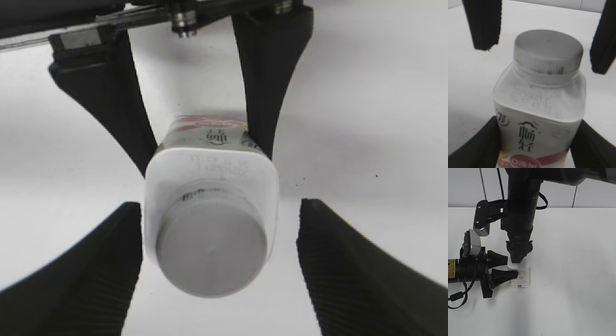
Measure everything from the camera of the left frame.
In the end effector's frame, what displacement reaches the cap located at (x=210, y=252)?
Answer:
left by 4mm, down by 3mm, back by 9mm
